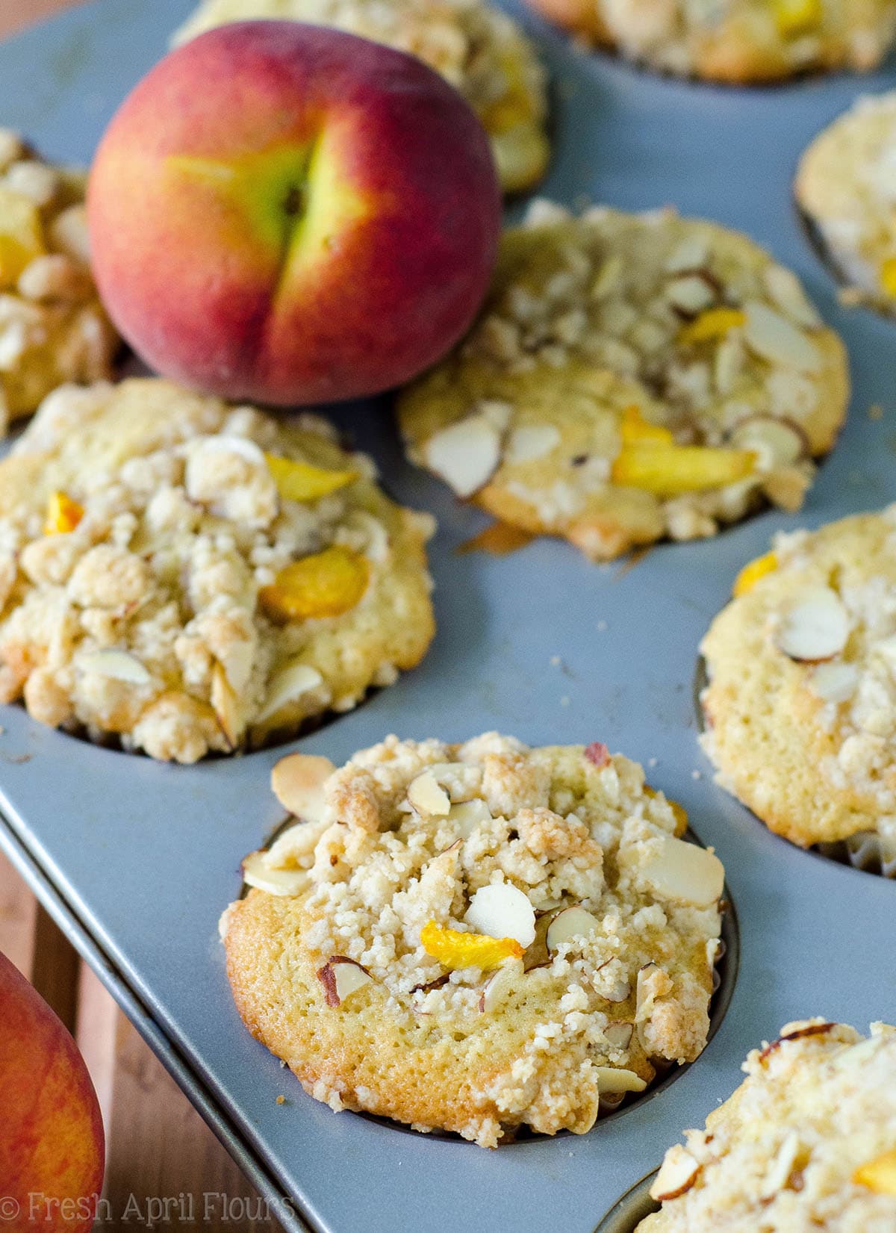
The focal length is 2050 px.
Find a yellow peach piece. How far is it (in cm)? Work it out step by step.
Pixel: (680, 467)
Endpoints: (611, 471), (755, 465)
Span in the image = √((755 - 611)² + (471 - 465)²) = 144 px
True span ≈ 2.5 cm
Depth = focal length · true span / span in the image = 2050 · 2.5 / 144 = 35.6 cm
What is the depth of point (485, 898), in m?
0.30
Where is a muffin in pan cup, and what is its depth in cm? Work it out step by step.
Pixel: (477, 936)
Endpoints: (222, 925), (717, 943)
Span in the image = √((717 - 222)² + (943 - 925)²) = 495 px
True span ≈ 7.4 cm
Depth = focal length · true span / span in the image = 2050 · 7.4 / 495 = 30.6 cm
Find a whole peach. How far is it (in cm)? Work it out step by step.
Pixel: (293, 213)
Endpoints: (89, 210), (499, 221)
Span in the image = √((499 - 89)² + (221 - 210)²) = 410 px
True span ≈ 6.8 cm
Depth = focal length · true span / span in the image = 2050 · 6.8 / 410 = 34.0 cm
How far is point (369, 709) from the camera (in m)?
0.34
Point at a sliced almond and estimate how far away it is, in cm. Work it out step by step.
Pixel: (465, 454)
Endpoints: (444, 480), (490, 422)
Span in the image = √((490 - 444)² + (480 - 422)²) = 74 px
True span ≈ 1.3 cm
Depth = focal length · true span / span in the image = 2050 · 1.3 / 74 = 36.0 cm
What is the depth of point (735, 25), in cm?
42.9
